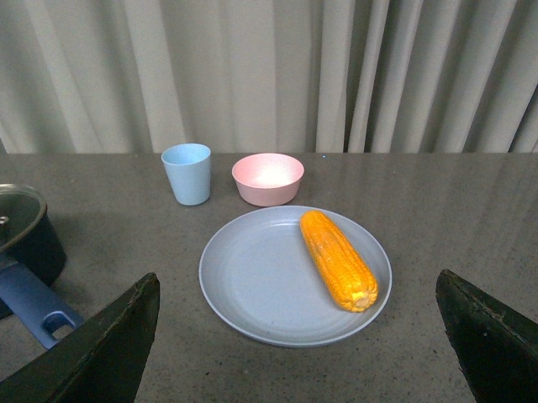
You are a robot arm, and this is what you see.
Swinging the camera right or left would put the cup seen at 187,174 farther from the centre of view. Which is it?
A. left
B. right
B. right
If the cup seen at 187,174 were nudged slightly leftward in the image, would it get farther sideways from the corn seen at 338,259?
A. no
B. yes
B. yes
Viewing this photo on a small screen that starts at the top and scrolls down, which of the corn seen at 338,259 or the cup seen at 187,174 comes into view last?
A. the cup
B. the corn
B. the corn
